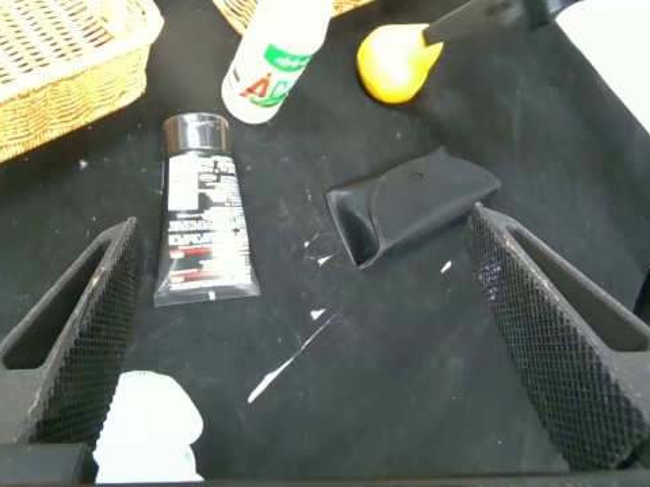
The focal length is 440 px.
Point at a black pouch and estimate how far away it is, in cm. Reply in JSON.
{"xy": [413, 203], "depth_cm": 37.5}
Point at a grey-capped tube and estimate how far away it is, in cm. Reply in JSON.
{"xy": [203, 210], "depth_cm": 29.7}
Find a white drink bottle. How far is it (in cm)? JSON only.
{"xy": [275, 61], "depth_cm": 30.8}
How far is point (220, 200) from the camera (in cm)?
30.1
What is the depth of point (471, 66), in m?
0.524
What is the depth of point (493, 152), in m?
0.485
